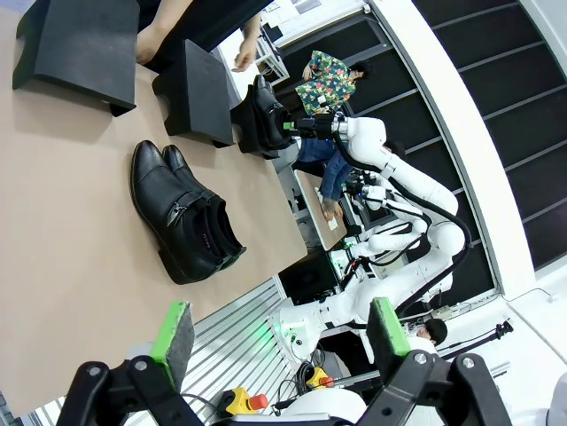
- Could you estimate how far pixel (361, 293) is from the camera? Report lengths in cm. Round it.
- ~103 centimetres
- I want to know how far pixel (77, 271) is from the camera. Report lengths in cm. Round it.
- ~36 centimetres
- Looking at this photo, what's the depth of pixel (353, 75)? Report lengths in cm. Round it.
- ~320 centimetres
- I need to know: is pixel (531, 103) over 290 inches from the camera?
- No
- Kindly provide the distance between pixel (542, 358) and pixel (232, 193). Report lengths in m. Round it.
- ~3.48 metres
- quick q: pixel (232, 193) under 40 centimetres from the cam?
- No
